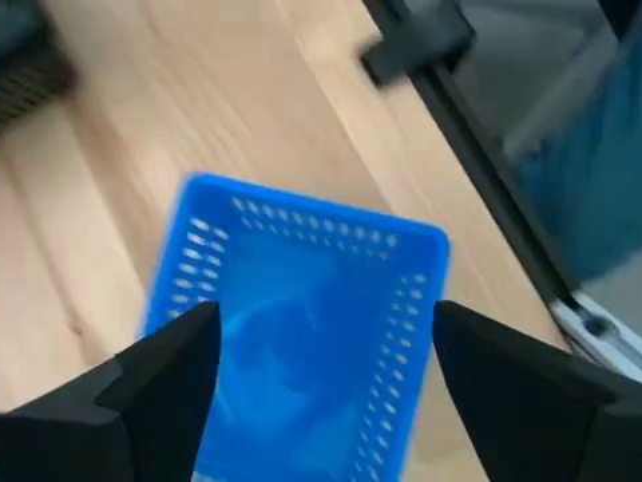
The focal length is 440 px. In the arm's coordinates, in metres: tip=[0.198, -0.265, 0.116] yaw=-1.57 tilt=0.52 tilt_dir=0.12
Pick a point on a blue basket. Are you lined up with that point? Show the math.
Blue basket: at (320, 272)
Spot straight below the gripper: (322, 318)
Error right in the image ≈ -0.001 m
Error up in the image ≈ 0.025 m
Image right, in the arm's axes = (cos(yaw), sin(yaw)) = (cos(-1.57), sin(-1.57)) = (0.001, -1.000)
Image up, in the arm's axes = (-sin(yaw), cos(yaw)) = (1.000, 0.001)
Move = error right × image right + error up × image up = -0.001 × (0.001, -1.000) + 0.025 × (1.000, 0.001) = (0.025, 0.001) m
Goal = tip + move = (0.198, -0.265) + (0.025, 0.001) = (0.223, -0.264) m
Distance to move = √(0.025² + 0.001²) = 0.025 m
Lined up (within 0.02 m)? 0.025 ≥ 0.02, so no
